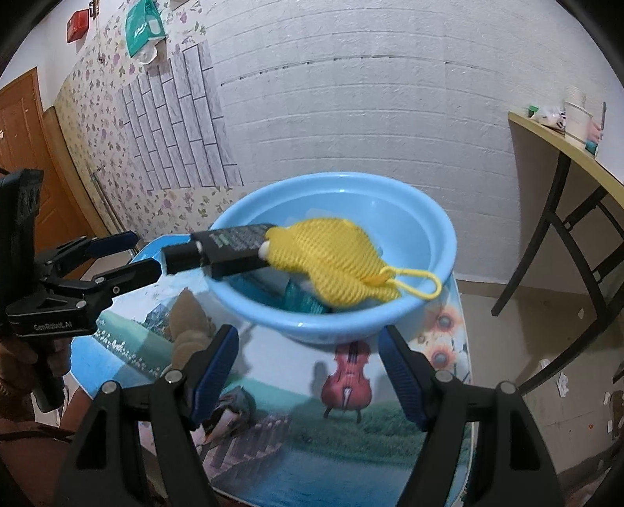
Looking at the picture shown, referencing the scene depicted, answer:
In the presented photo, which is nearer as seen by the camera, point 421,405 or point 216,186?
point 421,405

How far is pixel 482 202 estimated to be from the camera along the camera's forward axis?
61.8 cm

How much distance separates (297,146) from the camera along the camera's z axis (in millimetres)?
709

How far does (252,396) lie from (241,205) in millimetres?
221

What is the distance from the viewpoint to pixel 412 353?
0.086 metres

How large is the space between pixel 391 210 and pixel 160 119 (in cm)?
99.4

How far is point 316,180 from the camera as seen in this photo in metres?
0.333

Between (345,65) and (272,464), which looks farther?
(345,65)

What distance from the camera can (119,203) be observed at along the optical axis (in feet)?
3.991

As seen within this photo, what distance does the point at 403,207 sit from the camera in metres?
0.280

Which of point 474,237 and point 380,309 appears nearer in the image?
point 380,309

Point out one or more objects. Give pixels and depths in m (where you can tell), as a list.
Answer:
- wooden folding table (566, 148)
- tan cone-shaped plush toy (189, 321): 0.214 m
- picture-printed table (295, 458): 0.145 m
- light blue basin (428, 234): 0.233 m
- black tube (228, 250): 0.186 m
- yellow mesh sponge (330, 258)

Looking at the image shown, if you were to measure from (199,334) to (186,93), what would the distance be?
869 mm

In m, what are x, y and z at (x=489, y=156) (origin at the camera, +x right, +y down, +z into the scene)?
(0.515, -0.287, 0.518)

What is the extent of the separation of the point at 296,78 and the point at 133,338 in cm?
71.9

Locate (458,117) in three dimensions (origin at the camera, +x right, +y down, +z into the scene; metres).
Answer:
(0.397, -0.373, 0.490)

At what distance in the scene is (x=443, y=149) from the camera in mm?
570

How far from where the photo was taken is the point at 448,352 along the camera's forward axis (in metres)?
0.201
